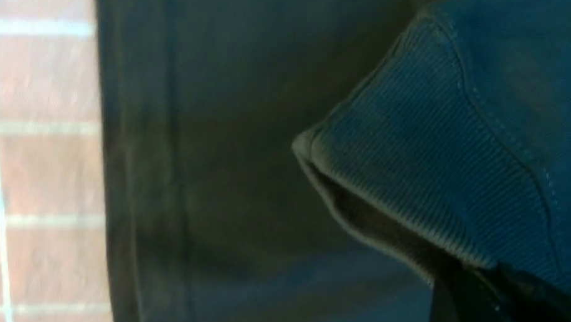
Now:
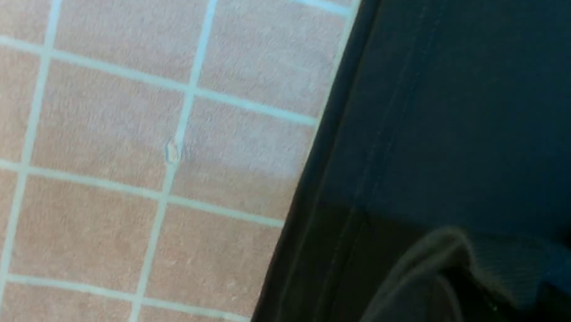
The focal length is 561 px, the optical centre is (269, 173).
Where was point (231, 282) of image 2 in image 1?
[74, 91]
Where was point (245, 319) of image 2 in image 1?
[99, 124]
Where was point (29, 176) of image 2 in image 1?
out of view
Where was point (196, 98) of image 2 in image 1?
out of view
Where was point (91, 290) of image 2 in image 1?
out of view
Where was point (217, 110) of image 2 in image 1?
out of view
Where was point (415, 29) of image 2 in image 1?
out of view
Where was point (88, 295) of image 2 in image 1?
out of view
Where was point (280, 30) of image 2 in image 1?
out of view
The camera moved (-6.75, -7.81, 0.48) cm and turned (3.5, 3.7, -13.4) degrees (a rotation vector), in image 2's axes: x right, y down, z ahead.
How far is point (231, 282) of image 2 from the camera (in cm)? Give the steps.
Same point in image 1: (74, 91)
Lens distortion: small
With the camera's turn undone = (74, 91) rotated by (-3.5, -3.7, 13.4) degrees = (56, 76)
Disparity in y = 76 − 282 = -206 px
Pixels from centre = 76 − 173 = -97 px
Depth = (focal length × move down − pixels from centre × move ahead) / disparity = (561 × (-7.81) − (-97) × 0.48) / (-206) = (-4381.41 − (-46.56)) / (-206) = -4334.85 / (-206) = 21.0 cm
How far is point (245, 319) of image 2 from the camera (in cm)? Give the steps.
Same point in image 1: (99, 124)
Lens distortion: small
With the camera's turn undone = (99, 124) rotated by (-3.5, -3.7, 13.4) degrees = (72, 115)
Disparity in y = 115 − 319 = -204 px
Pixels from centre = 115 − 173 = -58 px
Depth = (focal length × move down − pixels from centre × move ahead) / disparity = (561 × (-7.81) − (-58) × 0.48) / (-204) = (-4381.41 − (-27.84)) / (-204) = -4353.57 / (-204) = 21.3 cm
